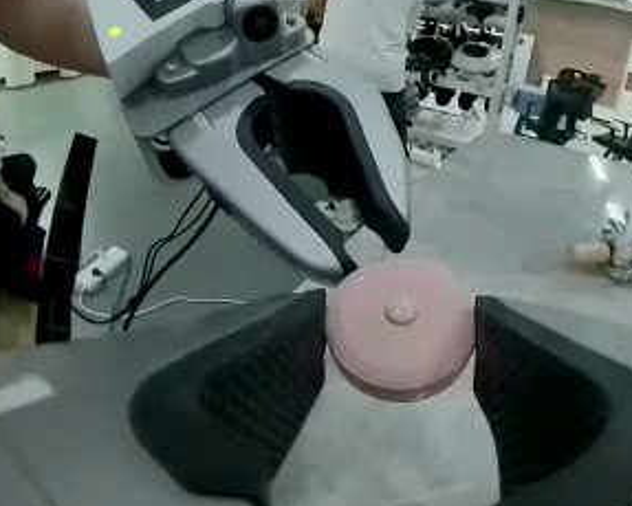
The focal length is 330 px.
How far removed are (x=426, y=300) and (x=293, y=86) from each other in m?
0.11

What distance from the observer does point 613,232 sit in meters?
0.37

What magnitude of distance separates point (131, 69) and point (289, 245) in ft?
0.33

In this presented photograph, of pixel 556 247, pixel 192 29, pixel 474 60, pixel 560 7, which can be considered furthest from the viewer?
pixel 560 7

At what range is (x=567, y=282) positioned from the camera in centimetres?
38.7

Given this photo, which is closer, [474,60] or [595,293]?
[595,293]

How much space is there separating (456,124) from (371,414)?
2.27 metres

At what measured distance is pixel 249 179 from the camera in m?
0.13

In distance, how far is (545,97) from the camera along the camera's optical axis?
2.62 m

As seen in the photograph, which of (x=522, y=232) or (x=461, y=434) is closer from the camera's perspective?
(x=461, y=434)

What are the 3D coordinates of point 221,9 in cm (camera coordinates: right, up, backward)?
(-4.9, 10.5, -12.5)

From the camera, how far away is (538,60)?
3.96 metres

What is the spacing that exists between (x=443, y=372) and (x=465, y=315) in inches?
0.74

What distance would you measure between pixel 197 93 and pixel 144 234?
1.92 m

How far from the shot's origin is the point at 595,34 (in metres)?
3.27

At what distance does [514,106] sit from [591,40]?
8.355ft

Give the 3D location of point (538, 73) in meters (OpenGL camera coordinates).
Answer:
(3.640, 2.788, -4.073)

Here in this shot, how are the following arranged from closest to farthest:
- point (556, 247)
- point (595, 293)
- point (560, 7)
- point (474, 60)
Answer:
point (595, 293) → point (556, 247) → point (474, 60) → point (560, 7)

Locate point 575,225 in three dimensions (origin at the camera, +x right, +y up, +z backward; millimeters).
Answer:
(457, 19, -488)

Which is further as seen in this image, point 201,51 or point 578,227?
point 578,227

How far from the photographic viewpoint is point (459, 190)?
0.60 metres

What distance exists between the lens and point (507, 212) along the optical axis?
1.754 ft

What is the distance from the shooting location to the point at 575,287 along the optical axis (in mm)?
378
